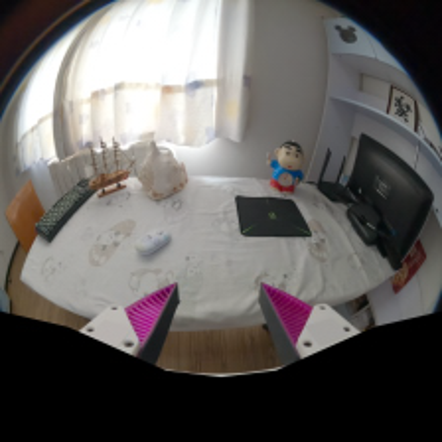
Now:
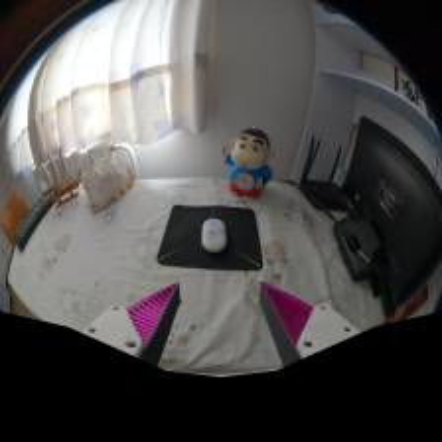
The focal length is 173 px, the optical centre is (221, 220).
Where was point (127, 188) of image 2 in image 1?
[184, 182]
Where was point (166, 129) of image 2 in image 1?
[211, 135]
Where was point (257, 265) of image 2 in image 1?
[308, 233]
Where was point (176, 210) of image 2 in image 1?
[239, 199]
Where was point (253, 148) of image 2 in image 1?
[295, 155]
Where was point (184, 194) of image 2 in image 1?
[239, 188]
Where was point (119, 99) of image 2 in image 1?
[171, 102]
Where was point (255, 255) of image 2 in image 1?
[305, 228]
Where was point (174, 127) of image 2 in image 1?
[216, 135]
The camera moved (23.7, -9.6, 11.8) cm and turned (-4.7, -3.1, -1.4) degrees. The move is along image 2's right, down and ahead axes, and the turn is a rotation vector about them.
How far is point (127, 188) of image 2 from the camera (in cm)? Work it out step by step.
In image 1: (184, 182)
Lens distortion: too large to triangulate
Depth by eye ≈ 55.8 cm
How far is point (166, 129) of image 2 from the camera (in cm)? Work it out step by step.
In image 1: (211, 135)
Lens distortion: too large to triangulate
Depth by eye ≈ 63.2 cm
